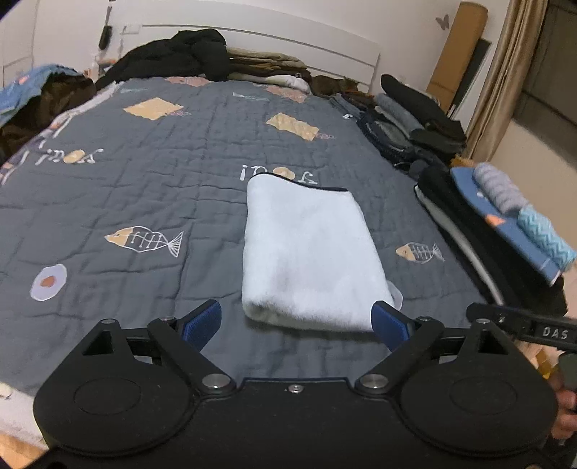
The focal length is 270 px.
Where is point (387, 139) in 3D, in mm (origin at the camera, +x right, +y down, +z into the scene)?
(371, -402, 997)

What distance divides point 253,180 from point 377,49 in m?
1.842

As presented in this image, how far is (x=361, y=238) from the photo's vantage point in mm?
452

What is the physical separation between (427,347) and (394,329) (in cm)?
4.1

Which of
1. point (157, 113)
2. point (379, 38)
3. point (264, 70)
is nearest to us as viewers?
point (157, 113)

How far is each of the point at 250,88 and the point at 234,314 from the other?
4.119 ft

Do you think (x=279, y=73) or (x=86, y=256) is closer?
(x=86, y=256)

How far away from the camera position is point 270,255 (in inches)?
13.22

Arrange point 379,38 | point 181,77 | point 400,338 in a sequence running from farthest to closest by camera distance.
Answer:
point 379,38
point 181,77
point 400,338

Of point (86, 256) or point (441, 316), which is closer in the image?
point (86, 256)

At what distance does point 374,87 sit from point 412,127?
1289 millimetres

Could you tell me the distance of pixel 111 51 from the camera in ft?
4.033

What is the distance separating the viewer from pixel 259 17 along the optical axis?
1.317 m

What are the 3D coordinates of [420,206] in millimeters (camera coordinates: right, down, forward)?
(365, -93, 729)

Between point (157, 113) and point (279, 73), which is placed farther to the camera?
point (279, 73)

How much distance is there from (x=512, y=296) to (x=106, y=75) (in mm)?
2040

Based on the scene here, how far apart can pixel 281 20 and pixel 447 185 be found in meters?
1.580

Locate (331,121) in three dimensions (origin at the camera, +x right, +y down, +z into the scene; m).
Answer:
(0.161, -0.532, 1.146)

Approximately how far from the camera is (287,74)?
4.733 feet

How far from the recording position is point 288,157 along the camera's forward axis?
731 mm

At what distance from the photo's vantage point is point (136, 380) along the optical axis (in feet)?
0.178

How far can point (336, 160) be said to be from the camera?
0.811m

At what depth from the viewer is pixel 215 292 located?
1.171ft
